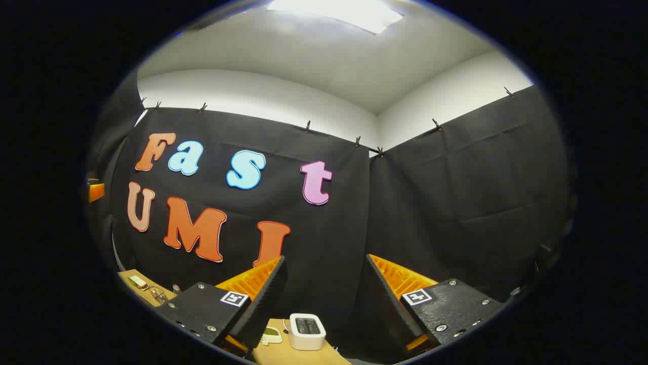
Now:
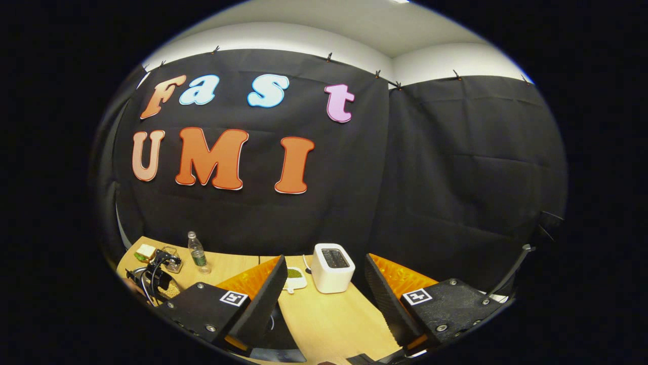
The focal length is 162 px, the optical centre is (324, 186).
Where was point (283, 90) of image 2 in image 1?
[260, 170]
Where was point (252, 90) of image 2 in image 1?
[231, 168]
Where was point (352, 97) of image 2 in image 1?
[329, 175]
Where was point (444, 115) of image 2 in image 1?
[425, 180]
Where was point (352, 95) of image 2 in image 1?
[329, 172]
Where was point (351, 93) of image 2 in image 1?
[328, 170]
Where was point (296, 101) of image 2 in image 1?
[272, 183]
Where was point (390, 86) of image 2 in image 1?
[371, 154]
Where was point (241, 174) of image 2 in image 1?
[220, 250]
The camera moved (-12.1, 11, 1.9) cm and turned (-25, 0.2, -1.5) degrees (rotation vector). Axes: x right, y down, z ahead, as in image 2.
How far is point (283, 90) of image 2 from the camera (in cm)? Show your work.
In image 1: (260, 170)
Lens distortion: too large to triangulate
Estimated depth ≈ 63.6 cm
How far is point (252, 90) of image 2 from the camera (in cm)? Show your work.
In image 1: (231, 168)
Lens distortion: too large to triangulate
Estimated depth ≈ 57.6 cm
